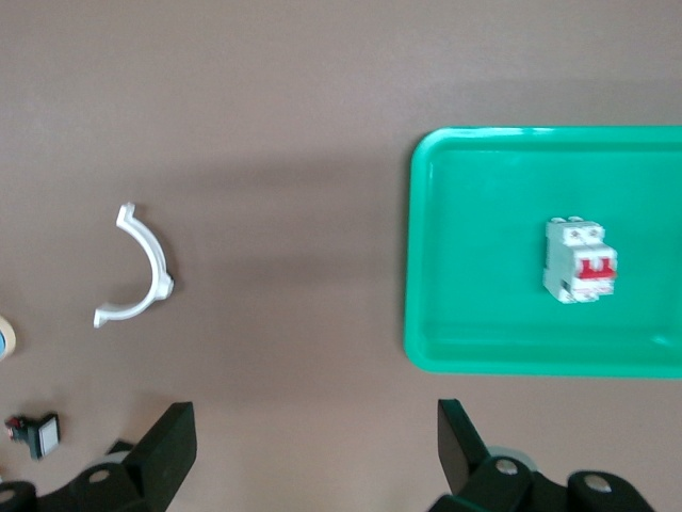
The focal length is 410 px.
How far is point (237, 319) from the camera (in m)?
0.49
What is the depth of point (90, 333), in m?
0.51
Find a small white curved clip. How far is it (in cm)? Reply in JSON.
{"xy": [108, 312], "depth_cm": 48.0}
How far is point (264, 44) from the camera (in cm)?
39.7
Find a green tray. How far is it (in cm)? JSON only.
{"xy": [488, 186], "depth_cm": 42.4}
